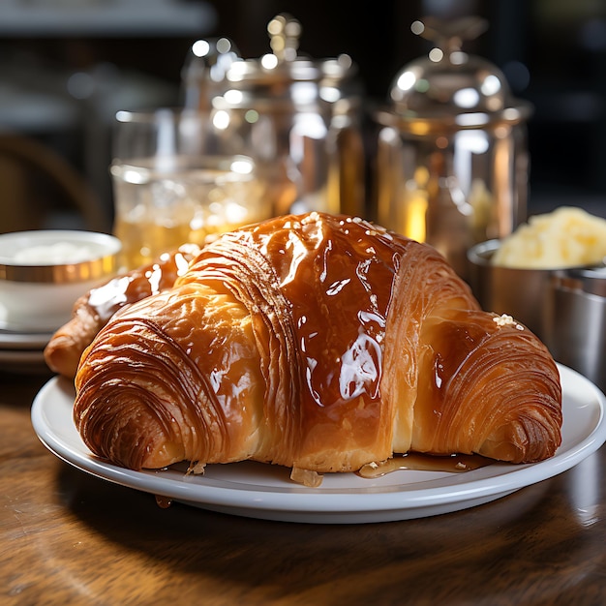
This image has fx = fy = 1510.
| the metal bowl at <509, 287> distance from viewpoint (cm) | 69.6 |
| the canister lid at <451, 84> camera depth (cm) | 80.2 |
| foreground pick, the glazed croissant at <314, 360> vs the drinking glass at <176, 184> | glazed croissant |
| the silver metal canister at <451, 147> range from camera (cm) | 79.2 |
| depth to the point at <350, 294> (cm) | 56.7 |
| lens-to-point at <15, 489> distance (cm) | 58.6 |
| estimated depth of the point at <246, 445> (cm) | 55.9 |
